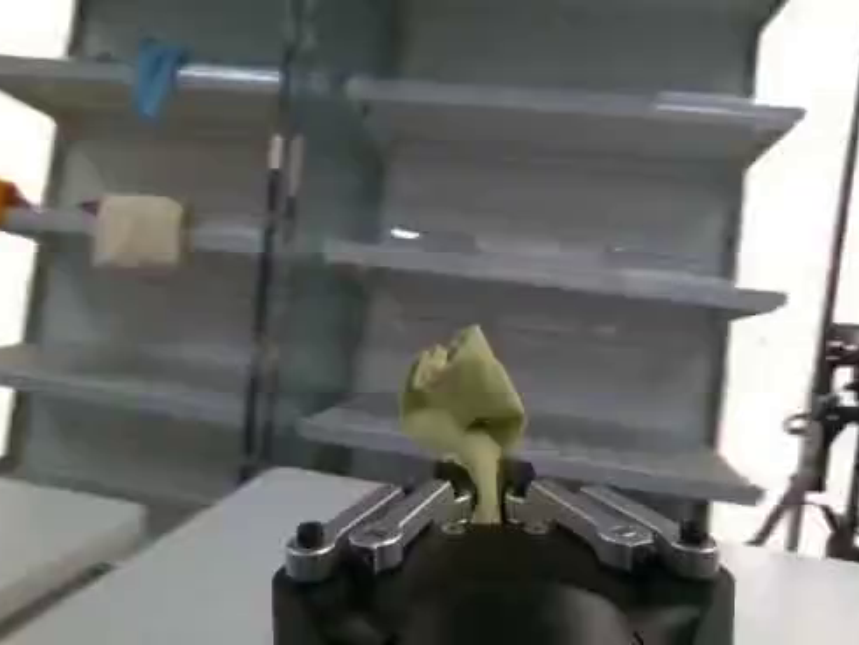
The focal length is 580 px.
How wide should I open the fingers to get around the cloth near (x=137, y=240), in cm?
18.8
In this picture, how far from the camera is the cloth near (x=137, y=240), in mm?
1204
